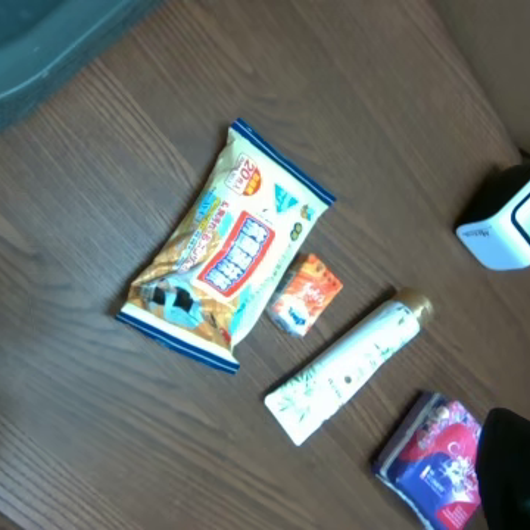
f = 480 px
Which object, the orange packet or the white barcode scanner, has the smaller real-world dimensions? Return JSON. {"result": "orange packet"}
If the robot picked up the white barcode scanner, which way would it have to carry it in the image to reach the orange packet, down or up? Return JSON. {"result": "down"}
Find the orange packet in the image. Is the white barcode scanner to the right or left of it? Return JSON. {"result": "right"}
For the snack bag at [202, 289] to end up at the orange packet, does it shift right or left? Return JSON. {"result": "right"}
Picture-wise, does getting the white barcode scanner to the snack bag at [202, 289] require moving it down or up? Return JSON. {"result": "down"}
